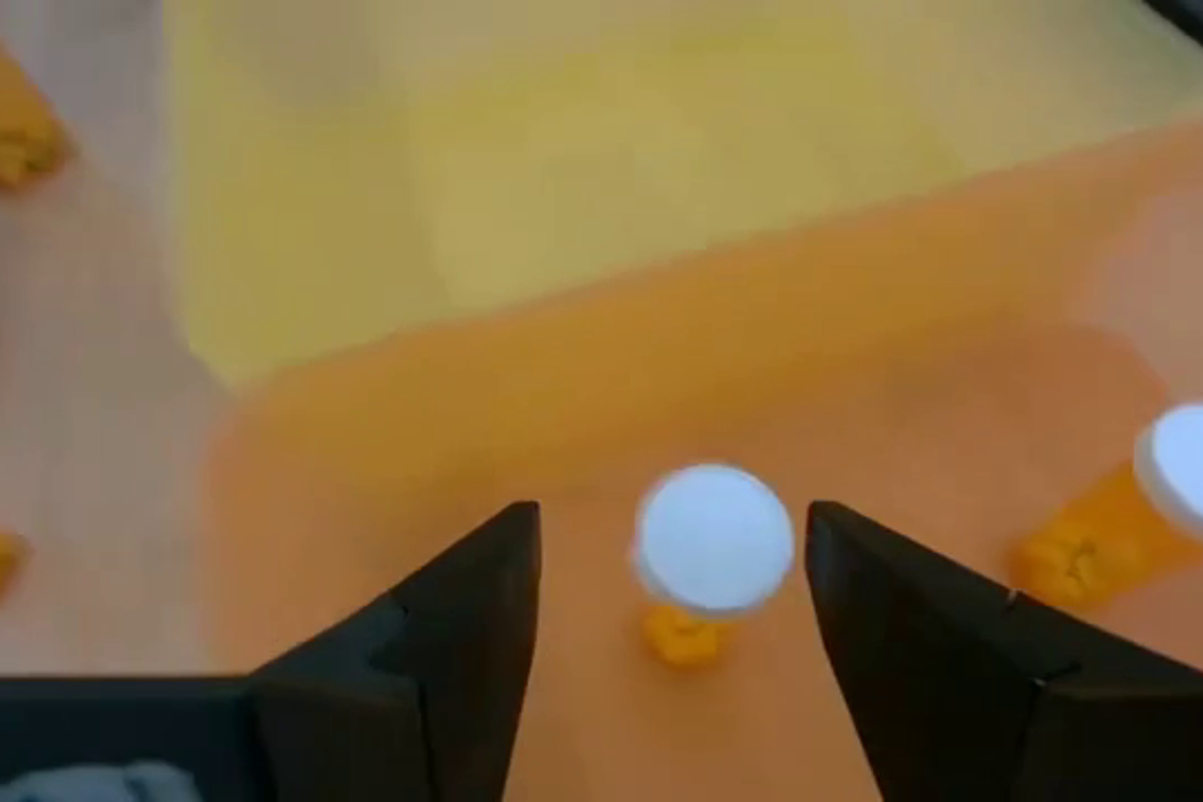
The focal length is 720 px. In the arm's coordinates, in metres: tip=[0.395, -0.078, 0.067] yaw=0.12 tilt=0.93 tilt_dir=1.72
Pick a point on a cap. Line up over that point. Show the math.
Cap: at (716, 546)
Where the gripper would land: (668, 565)
Gap right in the picture ≈ 0.008 m
Gap up in the picture ≈ 0.003 m
Picture right, in the arm's axes = (cos(yaw), sin(yaw)) = (cos(0.12), sin(0.12)) = (0.993, 0.120)
Picture up, in the arm's axes = (-sin(yaw), cos(yaw)) = (-0.120, 0.993)
Move = gap right × picture right + gap up × picture up = 0.008 × (0.993, 0.120) + 0.003 × (-0.120, 0.993) = (0.008, 0.004) m
New position = tip + move = (0.395, -0.078) + (0.008, 0.004) = (0.403, -0.074) m
Length of the move = √(0.008² + 0.004²) = 0.009 m
Already lined up (within 0.02 m)? 0.009 < 0.02, so yes
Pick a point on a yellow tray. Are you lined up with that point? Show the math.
Yellow tray: at (448, 157)
Where the gripper would land: (668, 565)
Gap right in the picture ≈ -0.071 m
Gap up in the picture ≈ 0.178 m
Picture right, in the arm's axes = (cos(yaw), sin(yaw)) = (cos(0.12), sin(0.12)) = (0.993, 0.120)
Picture up, in the arm's axes = (-sin(yaw), cos(yaw)) = (-0.120, 0.993)
Move = gap right × picture right + gap up × picture up = -0.071 × (0.993, 0.120) + 0.178 × (-0.120, 0.993) = (-0.092, 0.168) m
New position = tip + move = (0.395, -0.078) + (-0.092, 0.168) = (0.303, 0.090) m
Length of the move = √((-0.092)² + 0.168²) = 0.192 m
Lined up (within 0.02 m)? 0.192 ≥ 0.02, so no
